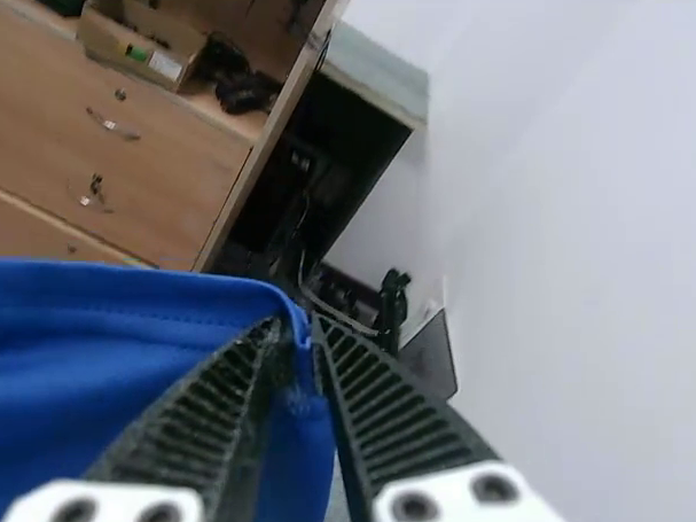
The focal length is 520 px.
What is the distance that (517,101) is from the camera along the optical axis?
1.296 m

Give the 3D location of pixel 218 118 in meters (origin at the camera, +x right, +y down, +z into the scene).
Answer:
(-0.226, -0.248, 0.900)

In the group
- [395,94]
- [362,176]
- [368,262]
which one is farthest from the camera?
[368,262]

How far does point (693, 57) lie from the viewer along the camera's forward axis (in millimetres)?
883

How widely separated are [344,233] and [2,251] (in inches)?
33.77

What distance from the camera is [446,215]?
1.466 metres

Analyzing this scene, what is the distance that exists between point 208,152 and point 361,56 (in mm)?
514

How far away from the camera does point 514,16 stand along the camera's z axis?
1225 mm

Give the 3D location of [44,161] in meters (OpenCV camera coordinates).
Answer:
(-0.572, -0.188, 0.969)

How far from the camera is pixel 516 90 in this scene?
1285 mm

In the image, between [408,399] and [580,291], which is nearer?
[408,399]

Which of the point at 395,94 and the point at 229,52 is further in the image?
the point at 395,94

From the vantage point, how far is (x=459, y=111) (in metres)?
1.339

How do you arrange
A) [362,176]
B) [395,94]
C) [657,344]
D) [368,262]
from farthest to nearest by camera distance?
1. [368,262]
2. [362,176]
3. [395,94]
4. [657,344]

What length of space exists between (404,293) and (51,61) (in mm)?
1077

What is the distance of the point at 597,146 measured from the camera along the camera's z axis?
1.029m

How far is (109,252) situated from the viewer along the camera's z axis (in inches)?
41.96

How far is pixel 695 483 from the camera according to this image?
0.581 metres

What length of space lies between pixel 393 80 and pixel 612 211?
58.7 cm

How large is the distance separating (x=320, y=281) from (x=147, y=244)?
2.137ft

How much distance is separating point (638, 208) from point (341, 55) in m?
0.691

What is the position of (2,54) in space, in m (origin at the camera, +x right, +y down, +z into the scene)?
(-0.574, -0.343, 0.848)

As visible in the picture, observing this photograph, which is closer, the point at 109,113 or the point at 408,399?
the point at 408,399
